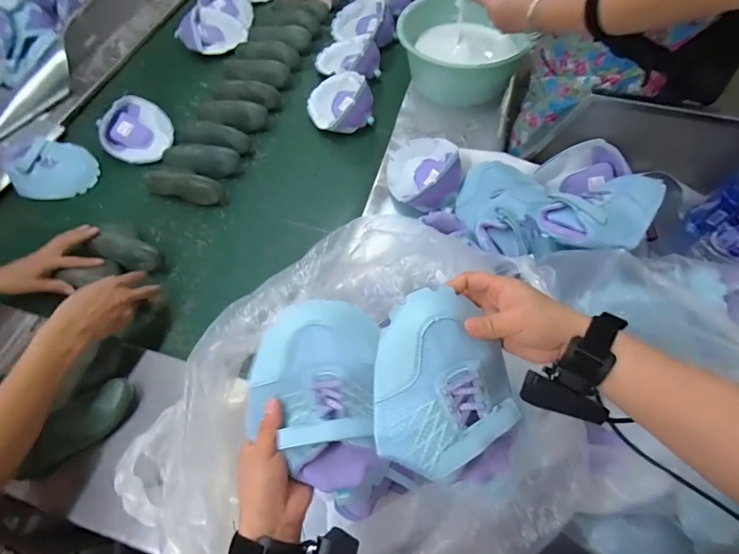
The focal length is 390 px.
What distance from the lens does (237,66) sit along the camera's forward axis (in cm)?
98.2

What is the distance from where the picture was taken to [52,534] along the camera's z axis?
2.208 feet

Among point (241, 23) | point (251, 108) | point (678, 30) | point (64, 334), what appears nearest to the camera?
point (64, 334)

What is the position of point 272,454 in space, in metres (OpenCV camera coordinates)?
(-0.087, 0.160, 0.348)

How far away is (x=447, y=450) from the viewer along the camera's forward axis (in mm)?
326

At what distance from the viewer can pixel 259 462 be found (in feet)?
1.132

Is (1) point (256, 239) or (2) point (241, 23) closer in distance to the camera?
(1) point (256, 239)

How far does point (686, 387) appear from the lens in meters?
0.294

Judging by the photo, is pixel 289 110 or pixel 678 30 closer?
pixel 678 30

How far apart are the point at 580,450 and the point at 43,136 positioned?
121.2cm

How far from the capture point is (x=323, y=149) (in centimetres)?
89.6

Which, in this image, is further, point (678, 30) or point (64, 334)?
point (678, 30)

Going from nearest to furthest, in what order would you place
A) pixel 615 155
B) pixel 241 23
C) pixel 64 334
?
1. pixel 64 334
2. pixel 615 155
3. pixel 241 23

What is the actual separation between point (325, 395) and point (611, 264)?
0.400m

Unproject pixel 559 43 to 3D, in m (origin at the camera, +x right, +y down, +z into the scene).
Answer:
(0.341, -0.419, 0.693)

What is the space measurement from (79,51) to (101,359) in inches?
35.13

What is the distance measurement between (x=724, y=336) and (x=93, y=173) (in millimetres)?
1149

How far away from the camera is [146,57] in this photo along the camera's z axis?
1043 mm

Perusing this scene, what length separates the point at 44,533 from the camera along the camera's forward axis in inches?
26.00

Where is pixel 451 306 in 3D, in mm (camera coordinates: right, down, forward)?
(77, 27, 359)

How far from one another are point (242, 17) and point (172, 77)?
0.299 metres

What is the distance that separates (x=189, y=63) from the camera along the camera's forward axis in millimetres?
1022

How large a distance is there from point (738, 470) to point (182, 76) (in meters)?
1.245
